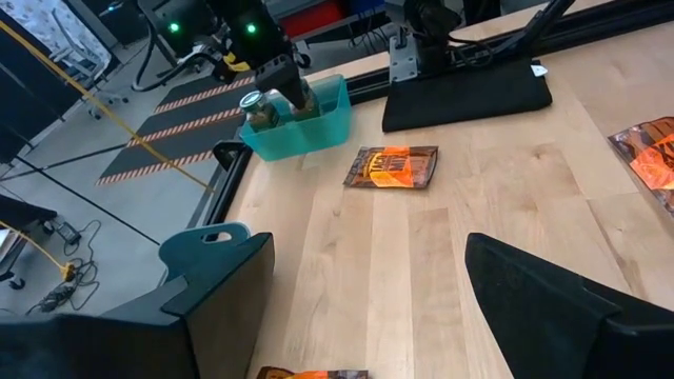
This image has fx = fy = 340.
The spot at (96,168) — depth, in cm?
325.7
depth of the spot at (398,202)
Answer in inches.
17.5
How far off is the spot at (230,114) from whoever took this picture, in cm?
297.0
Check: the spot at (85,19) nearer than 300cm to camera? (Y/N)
N
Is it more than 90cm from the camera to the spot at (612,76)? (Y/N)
N
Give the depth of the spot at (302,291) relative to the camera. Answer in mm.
408
